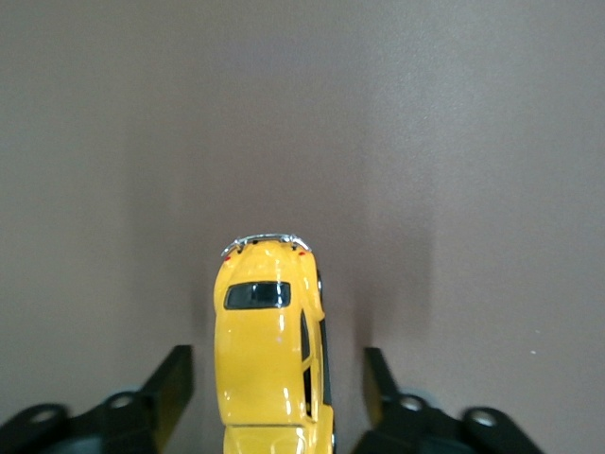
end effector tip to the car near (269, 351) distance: 2 inches.
